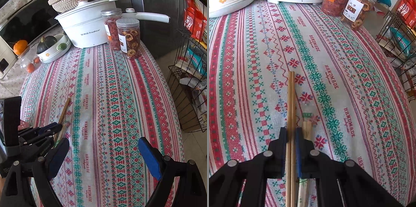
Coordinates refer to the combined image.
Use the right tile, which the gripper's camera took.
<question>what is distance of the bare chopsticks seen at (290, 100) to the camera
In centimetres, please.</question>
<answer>13.4 centimetres</answer>
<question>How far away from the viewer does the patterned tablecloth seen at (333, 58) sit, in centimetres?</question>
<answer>17.9 centimetres</answer>
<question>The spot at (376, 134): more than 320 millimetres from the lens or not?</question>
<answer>no</answer>
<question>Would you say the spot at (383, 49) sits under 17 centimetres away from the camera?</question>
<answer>no</answer>
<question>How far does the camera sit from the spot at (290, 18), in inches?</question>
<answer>7.5 inches</answer>
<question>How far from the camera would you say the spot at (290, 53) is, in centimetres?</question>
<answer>16.0 centimetres</answer>
